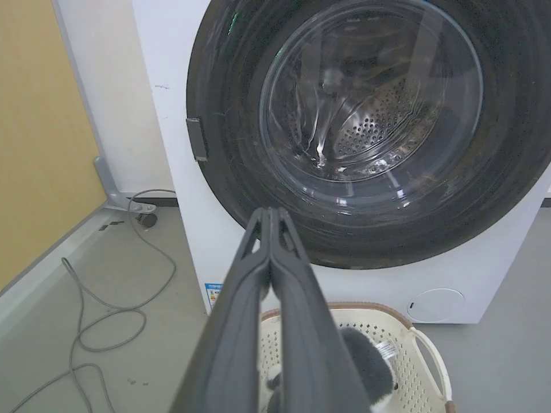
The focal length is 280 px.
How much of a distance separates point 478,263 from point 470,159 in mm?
236

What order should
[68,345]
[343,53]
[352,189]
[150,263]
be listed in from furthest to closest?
[150,263] → [68,345] → [352,189] → [343,53]

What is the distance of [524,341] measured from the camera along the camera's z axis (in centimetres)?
59.2

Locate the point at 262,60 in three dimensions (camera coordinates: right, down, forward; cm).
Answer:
(-1.8, -19.0, 35.9)

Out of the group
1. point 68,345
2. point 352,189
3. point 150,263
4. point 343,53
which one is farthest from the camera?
point 150,263

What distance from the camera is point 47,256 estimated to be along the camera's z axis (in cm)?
84.5

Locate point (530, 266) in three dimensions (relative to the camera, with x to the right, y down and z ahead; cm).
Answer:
(71.6, 17.0, 76.5)

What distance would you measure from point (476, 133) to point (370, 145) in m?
0.148

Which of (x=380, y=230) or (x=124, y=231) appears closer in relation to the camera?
(x=380, y=230)

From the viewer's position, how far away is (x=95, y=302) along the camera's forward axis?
768 millimetres

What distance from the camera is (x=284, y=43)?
1.156ft

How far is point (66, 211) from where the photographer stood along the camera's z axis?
896 millimetres

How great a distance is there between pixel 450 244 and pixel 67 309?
3.021ft

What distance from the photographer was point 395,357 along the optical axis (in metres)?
0.485

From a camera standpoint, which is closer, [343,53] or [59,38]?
[343,53]

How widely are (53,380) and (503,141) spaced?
3.051 ft

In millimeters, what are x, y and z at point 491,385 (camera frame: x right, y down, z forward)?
(416, 346, 525)

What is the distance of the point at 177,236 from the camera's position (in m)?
0.995

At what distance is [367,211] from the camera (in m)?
0.467

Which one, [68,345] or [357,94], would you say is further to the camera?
[68,345]

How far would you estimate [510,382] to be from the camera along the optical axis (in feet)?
1.721

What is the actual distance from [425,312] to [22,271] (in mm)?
1040

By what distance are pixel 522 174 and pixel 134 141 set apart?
3.493 feet
